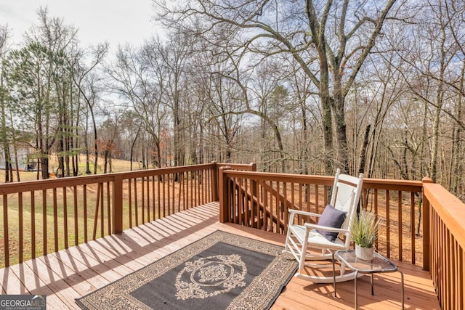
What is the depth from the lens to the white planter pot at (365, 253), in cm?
193.7
